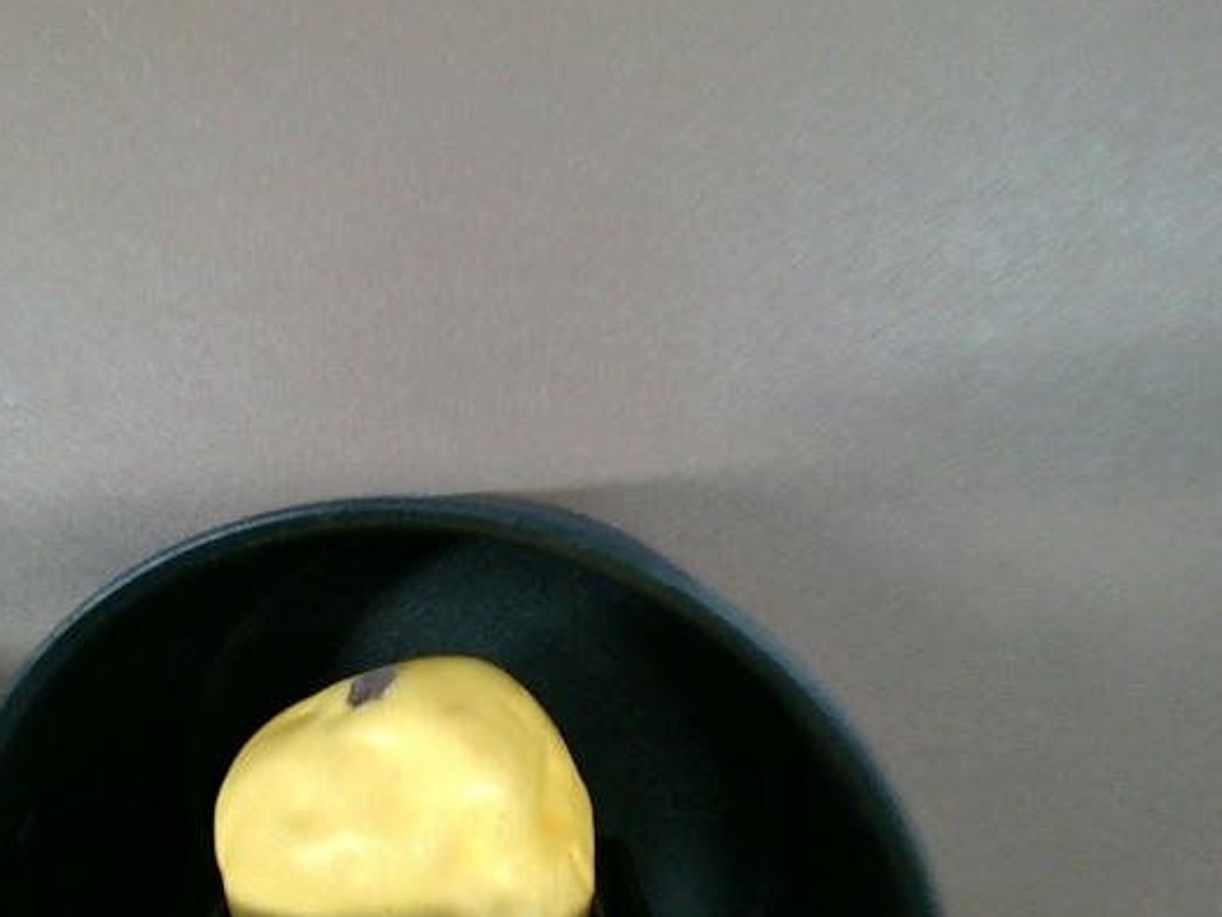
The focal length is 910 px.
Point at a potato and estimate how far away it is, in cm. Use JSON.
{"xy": [402, 887], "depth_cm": 12.4}
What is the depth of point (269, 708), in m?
0.219
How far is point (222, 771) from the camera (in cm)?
21.8
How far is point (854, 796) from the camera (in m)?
0.151
